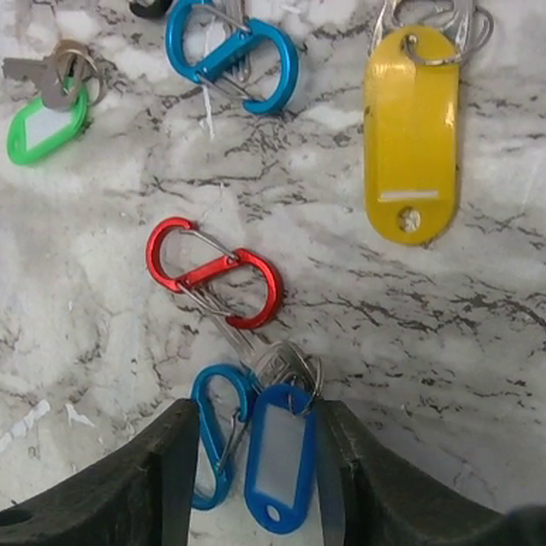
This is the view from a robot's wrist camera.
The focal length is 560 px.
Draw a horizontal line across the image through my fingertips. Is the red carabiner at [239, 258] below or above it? The red carabiner at [239, 258] appears above the fingertips in the image.
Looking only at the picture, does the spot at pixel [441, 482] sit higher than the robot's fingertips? No.
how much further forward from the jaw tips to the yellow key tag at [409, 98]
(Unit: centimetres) The yellow key tag at [409, 98] is 4.3 cm ahead.
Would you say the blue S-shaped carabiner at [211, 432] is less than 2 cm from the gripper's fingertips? No.
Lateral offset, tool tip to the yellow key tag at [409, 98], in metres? Should be 0.037 m right.
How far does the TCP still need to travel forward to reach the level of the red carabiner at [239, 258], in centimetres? About 4.1 cm, forward only.
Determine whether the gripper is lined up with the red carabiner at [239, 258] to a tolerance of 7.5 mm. No.
